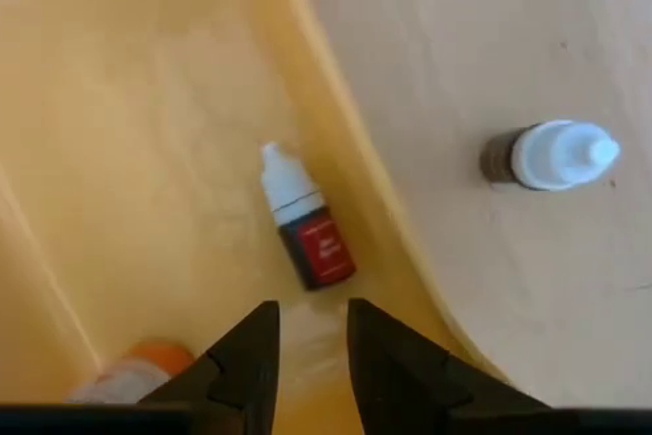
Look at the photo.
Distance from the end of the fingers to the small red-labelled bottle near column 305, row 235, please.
Close to 1.4 inches.

